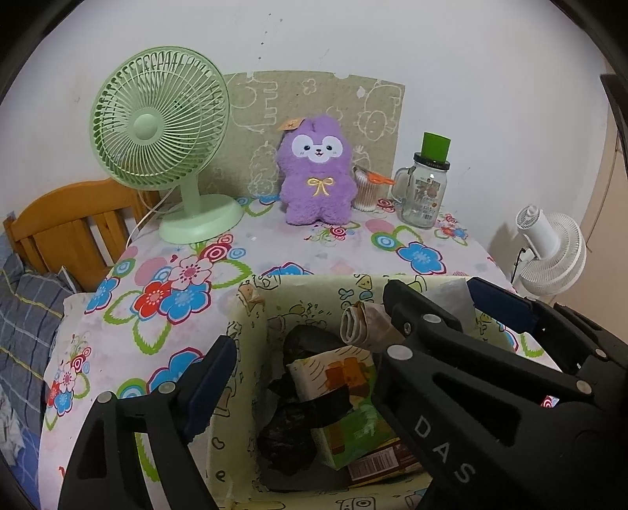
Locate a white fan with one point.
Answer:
(549, 255)

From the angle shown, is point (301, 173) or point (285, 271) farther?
point (301, 173)

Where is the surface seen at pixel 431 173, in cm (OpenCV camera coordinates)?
(21.1, -18.6, 38.0)

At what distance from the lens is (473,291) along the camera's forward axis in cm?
13.4

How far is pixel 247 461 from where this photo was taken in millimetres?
106

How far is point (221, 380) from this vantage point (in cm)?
8.8

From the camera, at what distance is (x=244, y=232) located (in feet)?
1.320

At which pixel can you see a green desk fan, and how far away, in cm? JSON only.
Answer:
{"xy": [165, 137], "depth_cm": 22.6}

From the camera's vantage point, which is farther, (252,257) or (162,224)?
(162,224)

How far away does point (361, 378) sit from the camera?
14.0cm

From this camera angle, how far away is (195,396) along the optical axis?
0.223 feet

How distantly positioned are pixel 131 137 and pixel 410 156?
550 millimetres

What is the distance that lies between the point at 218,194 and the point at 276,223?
6.48 inches

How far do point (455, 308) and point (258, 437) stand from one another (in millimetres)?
155

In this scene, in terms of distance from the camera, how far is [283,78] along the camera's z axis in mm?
361

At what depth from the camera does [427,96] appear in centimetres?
39.0

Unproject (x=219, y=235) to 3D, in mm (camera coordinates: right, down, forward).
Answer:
(-167, -67, 394)

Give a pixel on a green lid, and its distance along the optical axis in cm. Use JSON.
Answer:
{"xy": [435, 148], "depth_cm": 35.3}

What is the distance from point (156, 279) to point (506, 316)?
0.401 m

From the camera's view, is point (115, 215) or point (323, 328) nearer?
point (323, 328)

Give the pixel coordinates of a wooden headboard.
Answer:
(70, 223)

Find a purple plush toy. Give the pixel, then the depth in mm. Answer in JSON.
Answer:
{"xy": [316, 172], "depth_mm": 388}

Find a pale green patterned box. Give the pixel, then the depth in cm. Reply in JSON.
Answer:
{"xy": [251, 314], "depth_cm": 16.4}
